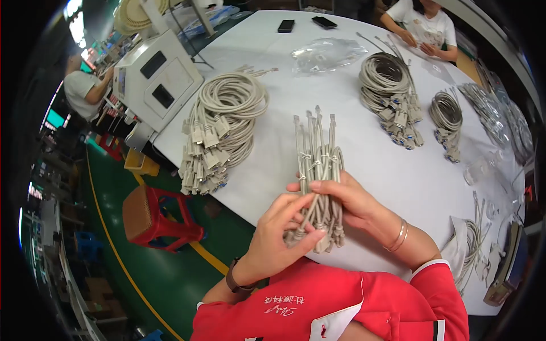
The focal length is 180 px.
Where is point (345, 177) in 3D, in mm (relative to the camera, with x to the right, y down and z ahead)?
(101, 13, 257)

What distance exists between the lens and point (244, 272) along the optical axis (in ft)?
0.708

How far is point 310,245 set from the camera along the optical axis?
202mm

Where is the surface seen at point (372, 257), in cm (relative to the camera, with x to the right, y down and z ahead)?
(21.5, 20.5, 32.6)

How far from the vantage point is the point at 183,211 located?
3.325ft

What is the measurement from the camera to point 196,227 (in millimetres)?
1059

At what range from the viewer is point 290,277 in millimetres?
238

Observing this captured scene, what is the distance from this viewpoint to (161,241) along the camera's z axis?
3.212 ft

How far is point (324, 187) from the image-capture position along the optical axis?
0.233 meters

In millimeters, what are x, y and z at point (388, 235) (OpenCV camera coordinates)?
(179, 109, 233)

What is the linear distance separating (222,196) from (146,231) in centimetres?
70.5

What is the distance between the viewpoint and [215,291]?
253 mm

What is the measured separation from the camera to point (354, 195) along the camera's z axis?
227 mm
